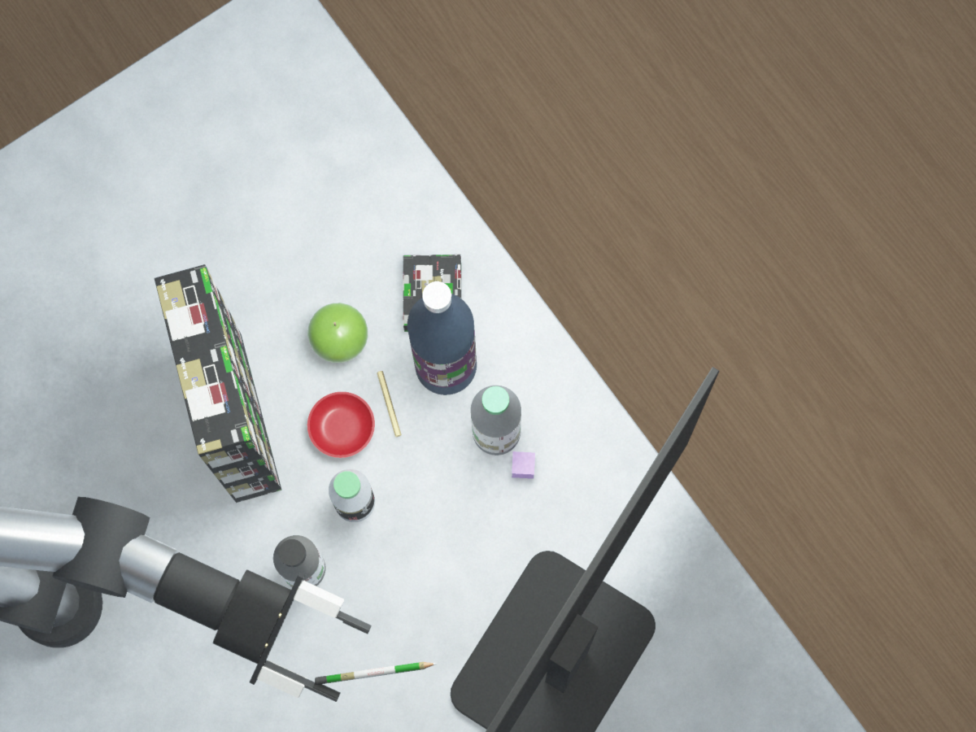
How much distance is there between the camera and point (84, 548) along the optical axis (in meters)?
1.879

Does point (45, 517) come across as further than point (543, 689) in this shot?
No

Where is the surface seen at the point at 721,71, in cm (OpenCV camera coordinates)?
(40.2, -50.9, 327.5)

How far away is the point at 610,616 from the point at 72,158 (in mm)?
885

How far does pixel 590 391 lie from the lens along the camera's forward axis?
2315 millimetres

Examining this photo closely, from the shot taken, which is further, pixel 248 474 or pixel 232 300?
pixel 232 300

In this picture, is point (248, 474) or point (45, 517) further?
point (248, 474)

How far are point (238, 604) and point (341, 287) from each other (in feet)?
1.864

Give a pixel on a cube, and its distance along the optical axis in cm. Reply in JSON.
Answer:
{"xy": [523, 464], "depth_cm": 226.6}

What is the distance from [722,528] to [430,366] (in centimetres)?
103.0

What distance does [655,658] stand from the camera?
2.234 metres

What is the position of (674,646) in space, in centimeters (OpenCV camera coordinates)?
(22.0, 33.0, 223.7)

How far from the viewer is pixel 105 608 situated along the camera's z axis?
2.256 metres

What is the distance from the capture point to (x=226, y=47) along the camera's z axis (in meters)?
2.432

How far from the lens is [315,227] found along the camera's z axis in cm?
237.1

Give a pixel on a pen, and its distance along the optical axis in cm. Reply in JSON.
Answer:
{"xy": [372, 673], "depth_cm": 191.4}

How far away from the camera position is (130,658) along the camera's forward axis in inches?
88.22

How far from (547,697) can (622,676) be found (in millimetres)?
91

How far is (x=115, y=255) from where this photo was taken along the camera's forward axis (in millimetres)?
2364
